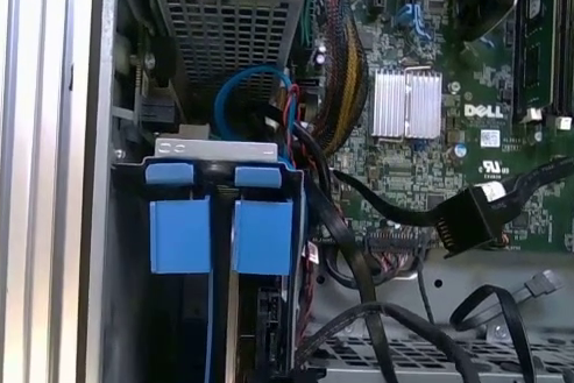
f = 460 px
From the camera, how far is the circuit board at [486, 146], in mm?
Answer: 302mm
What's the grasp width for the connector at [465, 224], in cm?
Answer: 1.4cm
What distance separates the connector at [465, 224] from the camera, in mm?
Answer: 117mm
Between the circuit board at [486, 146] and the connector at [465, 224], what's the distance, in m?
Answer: 0.222m
